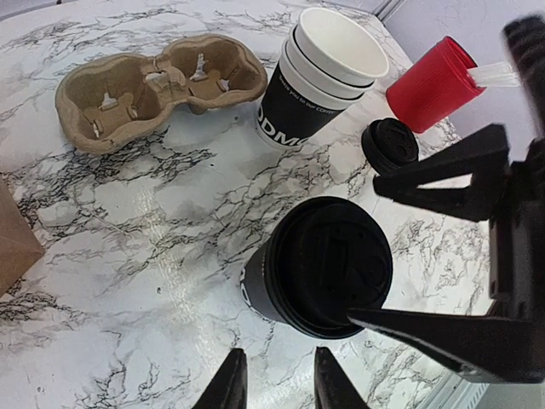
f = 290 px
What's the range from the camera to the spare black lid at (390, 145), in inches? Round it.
The depth is 14 inches.

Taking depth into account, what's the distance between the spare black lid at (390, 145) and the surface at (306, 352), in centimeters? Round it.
Around 27 centimeters.

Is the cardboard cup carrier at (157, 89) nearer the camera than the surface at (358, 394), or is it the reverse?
The closer one is the surface at (358, 394).

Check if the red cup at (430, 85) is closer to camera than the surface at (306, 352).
No

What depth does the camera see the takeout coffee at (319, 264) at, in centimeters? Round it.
Maybe 15 centimeters.

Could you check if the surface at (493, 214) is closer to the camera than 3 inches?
No

